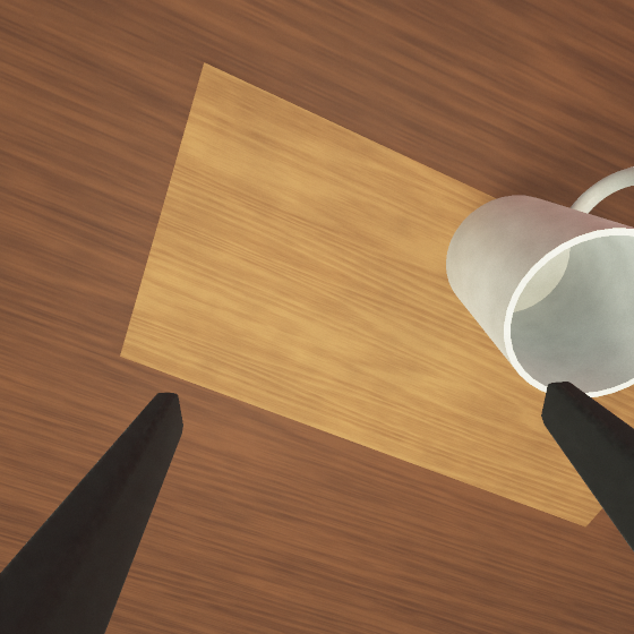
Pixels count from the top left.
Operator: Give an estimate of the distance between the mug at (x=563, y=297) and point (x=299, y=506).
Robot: 272 millimeters
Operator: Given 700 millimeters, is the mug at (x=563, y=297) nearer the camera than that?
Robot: yes
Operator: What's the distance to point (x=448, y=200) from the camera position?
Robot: 290 millimeters
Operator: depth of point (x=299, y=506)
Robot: 393 millimeters
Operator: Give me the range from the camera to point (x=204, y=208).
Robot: 295 millimeters
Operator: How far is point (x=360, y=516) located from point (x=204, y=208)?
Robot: 292 millimeters
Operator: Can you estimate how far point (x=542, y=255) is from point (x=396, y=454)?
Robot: 225 millimeters
